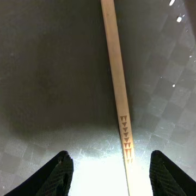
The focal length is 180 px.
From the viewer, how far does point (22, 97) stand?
0.379 feet

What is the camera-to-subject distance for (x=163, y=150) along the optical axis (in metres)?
0.122

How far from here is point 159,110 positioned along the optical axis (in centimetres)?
11.8

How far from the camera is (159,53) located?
0.369 feet

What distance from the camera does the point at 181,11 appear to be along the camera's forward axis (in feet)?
0.359

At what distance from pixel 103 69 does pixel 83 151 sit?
0.057 meters

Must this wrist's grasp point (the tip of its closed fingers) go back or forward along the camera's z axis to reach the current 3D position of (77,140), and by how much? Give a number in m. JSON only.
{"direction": "forward", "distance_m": 0.025}

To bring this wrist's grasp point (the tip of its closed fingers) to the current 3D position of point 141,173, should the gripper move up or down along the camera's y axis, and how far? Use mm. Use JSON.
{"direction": "down", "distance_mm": 20}

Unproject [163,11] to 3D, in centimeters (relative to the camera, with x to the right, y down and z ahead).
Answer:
(4.2, -5.5, 10.9)

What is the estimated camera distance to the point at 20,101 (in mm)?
116

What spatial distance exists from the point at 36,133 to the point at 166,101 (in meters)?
0.089

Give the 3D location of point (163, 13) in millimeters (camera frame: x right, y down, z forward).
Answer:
(42, -54, 109)

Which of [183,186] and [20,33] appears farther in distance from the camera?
[20,33]

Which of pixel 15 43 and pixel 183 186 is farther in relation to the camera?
pixel 15 43

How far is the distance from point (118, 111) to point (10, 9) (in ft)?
0.298

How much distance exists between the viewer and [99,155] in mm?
121

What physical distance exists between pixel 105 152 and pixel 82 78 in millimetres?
53

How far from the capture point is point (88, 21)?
0.110 m

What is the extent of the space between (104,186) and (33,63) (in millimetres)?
96

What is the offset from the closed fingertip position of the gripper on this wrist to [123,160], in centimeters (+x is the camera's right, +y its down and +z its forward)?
(1.3, 1.0, 2.7)

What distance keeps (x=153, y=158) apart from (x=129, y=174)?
4.5 cm

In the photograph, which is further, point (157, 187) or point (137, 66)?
point (137, 66)

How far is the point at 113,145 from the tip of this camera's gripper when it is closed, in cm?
2.6

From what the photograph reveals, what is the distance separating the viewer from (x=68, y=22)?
0.360 feet

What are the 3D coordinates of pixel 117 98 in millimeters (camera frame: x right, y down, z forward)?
(13, 1, 116)
